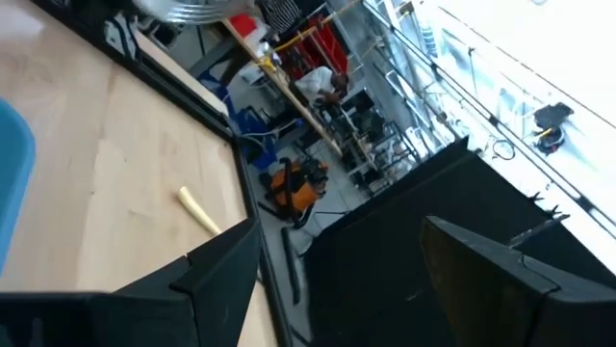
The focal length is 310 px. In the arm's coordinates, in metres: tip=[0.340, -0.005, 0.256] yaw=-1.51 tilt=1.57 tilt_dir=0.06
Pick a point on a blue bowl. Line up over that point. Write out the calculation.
Blue bowl: at (15, 134)
Spot straight below the gripper: below the image
Gap right in the image ≈ -0.171 m
Gap up in the image ≈ 0.191 m
Image right, in the arm's axes = (cos(yaw), sin(yaw)) = (cos(-1.51), sin(-1.51)) = (0.061, -0.998)
Image up, in the arm's axes = (-sin(yaw), cos(yaw)) = (0.998, 0.061)
Move = gap right · image right + gap up · image up = -0.171 · (0.061, -0.998) + 0.191 · (0.998, 0.061) = (0.180, 0.182) m
Goal = tip + move = (0.340, -0.005) + (0.180, 0.182) = (0.520, 0.177) m
Length of the move = √(0.180² + 0.182²) = 0.256 m
Lined up before the move (within 0.02 m)? 0.256 ≥ 0.02, so no
